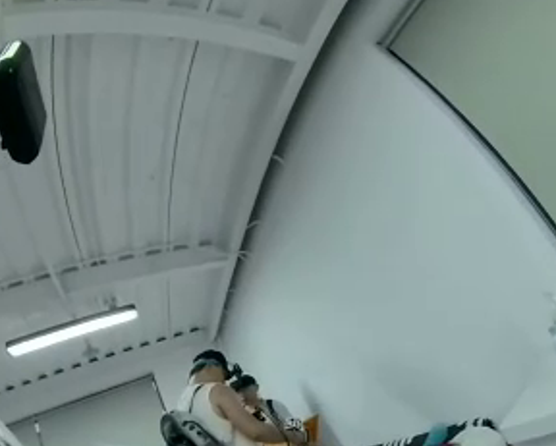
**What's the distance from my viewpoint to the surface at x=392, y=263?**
It's 1.32 m away.

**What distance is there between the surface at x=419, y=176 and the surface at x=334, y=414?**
approx 1.72 m

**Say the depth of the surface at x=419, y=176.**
Around 1.18 m.

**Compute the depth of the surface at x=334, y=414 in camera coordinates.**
1.79 m or so.

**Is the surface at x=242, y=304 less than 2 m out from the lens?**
No.

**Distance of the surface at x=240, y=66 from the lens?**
Maybe 1.75 m.

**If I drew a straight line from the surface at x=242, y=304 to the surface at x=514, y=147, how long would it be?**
Around 2.70 m, point to point.

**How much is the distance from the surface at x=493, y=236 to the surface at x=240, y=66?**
About 1.61 m, straight-line.

